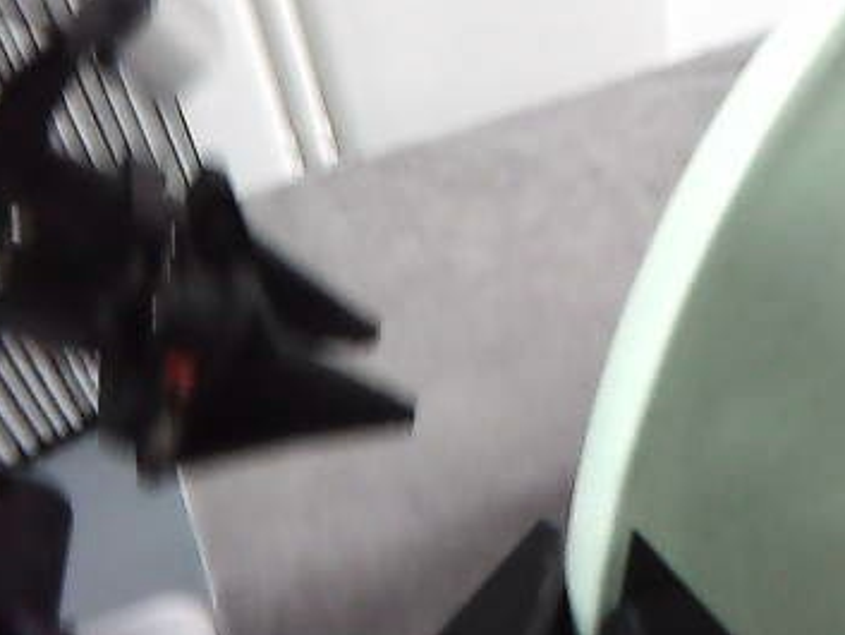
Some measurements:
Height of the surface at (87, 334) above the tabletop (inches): 10
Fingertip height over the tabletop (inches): 13
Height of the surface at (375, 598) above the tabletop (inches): 0
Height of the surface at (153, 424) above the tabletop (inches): 9
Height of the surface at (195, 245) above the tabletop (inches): 10
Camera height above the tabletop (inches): 17
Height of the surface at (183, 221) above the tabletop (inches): 10
